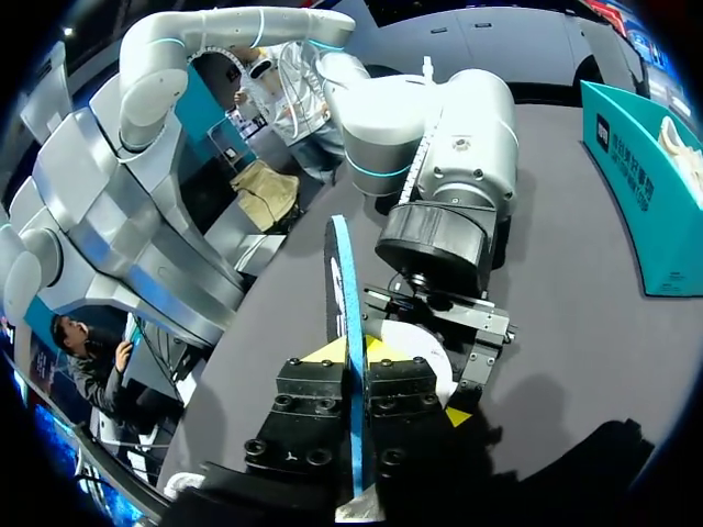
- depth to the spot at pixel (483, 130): 16.1 cm
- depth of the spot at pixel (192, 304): 54.5 cm
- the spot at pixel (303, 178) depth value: 184.9 cm
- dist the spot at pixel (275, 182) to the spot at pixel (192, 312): 149.9 cm
